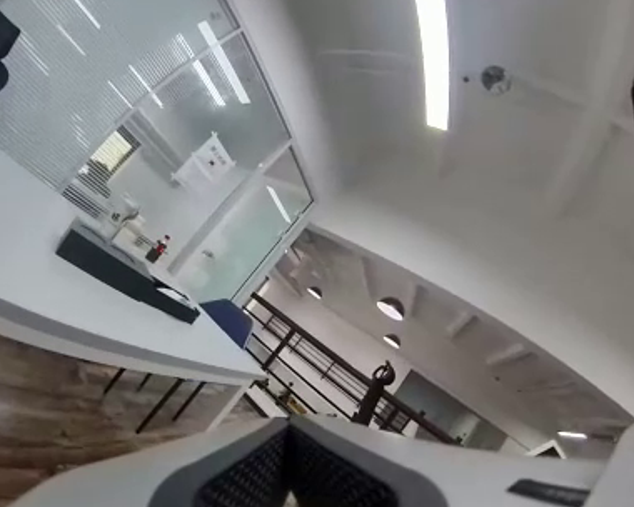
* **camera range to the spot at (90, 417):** 67.9 cm.
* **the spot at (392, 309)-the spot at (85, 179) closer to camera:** The spot at (85, 179).
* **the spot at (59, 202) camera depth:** 65.5 cm.
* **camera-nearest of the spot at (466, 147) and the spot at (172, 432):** The spot at (172, 432).
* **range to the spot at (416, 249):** 269.8 cm.
